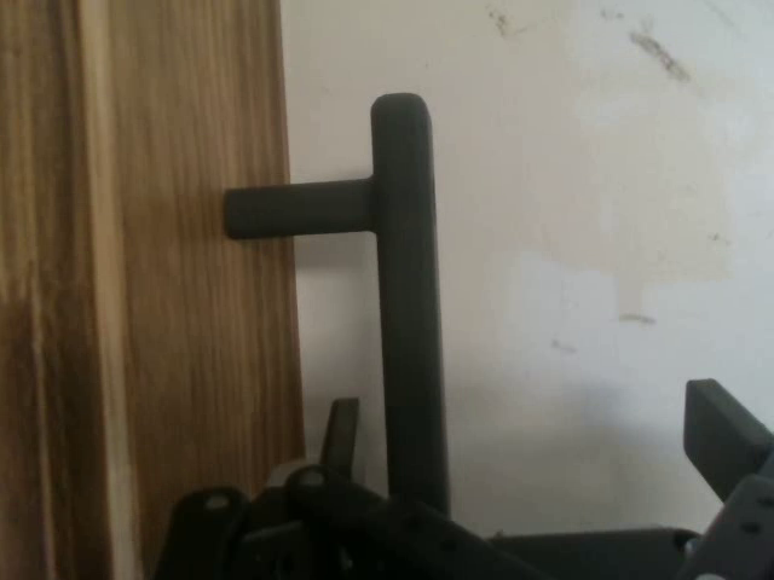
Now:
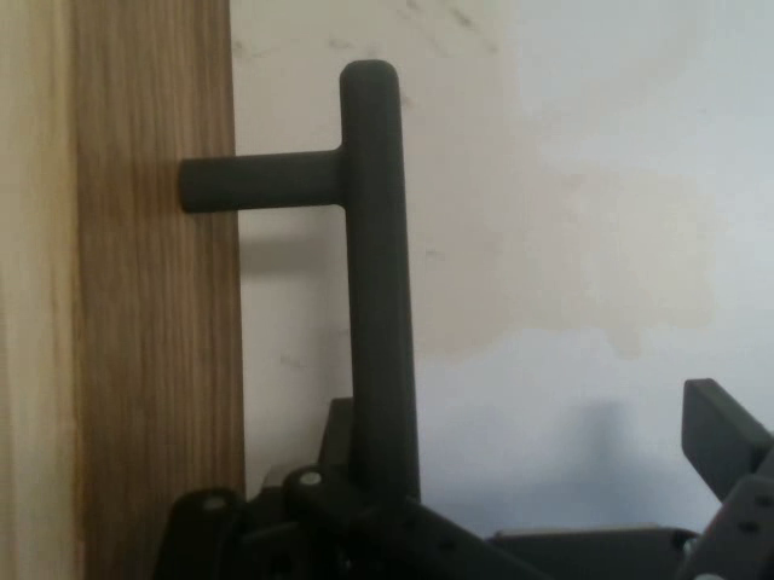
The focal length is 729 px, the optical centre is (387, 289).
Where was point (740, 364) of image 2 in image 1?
out of view
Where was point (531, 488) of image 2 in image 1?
out of view
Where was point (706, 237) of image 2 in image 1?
out of view
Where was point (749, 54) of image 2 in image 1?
out of view
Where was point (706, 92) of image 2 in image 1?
out of view
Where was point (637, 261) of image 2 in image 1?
out of view
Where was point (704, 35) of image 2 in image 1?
out of view
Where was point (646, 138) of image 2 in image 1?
out of view
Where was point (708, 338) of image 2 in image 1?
out of view
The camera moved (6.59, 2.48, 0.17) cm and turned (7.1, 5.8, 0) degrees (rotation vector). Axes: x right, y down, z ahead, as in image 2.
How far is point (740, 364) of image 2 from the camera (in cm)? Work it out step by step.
In image 1: out of view, so can't triangulate
Depth by eye ≈ 23.3 cm
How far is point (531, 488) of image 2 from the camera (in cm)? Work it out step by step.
In image 1: out of view, so can't triangulate
Depth by eye ≈ 23.4 cm
